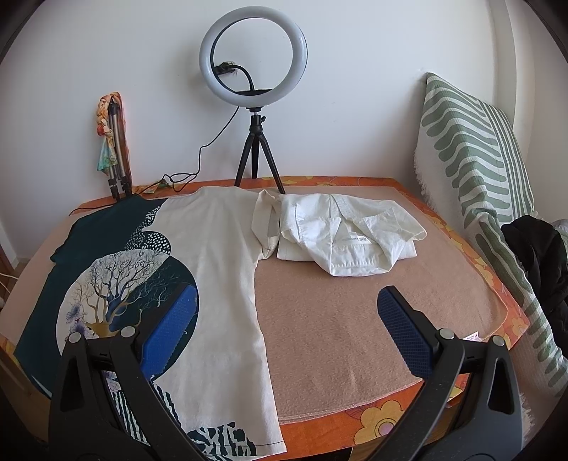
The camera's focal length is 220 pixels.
pixel of the colourful scarf ... <105, 157>
the folded white garment located at <348, 241> distance to camera ... 33.9 centimeters
bare pink blanket position in the image ... <355, 319>
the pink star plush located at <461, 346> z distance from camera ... pink star plush not found
est. distance the surface at <275, 408> to the surface at <273, 105> ... 63.2 centimeters
